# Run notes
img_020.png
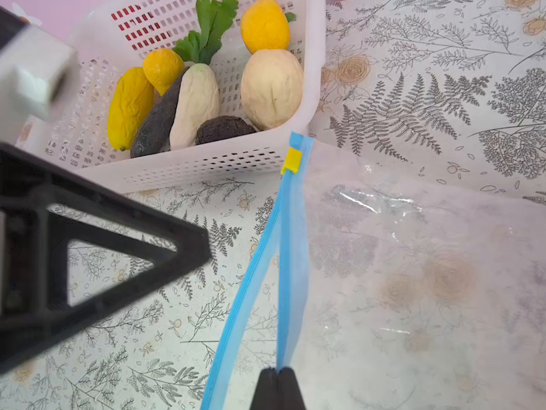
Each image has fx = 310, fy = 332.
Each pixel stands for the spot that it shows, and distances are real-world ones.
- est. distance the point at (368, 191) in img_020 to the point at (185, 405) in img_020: 26.0 cm.
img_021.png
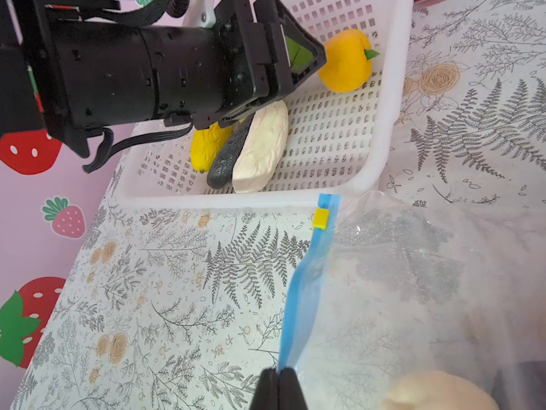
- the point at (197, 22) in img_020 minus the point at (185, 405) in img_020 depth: 11.2 cm.
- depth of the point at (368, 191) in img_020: 29.9 cm.
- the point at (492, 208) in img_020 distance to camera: 25.3 cm.
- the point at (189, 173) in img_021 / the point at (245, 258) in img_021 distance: 17.2 cm.
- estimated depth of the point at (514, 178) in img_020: 25.4 cm.
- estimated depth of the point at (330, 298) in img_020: 27.5 cm.
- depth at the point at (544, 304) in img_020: 21.7 cm.
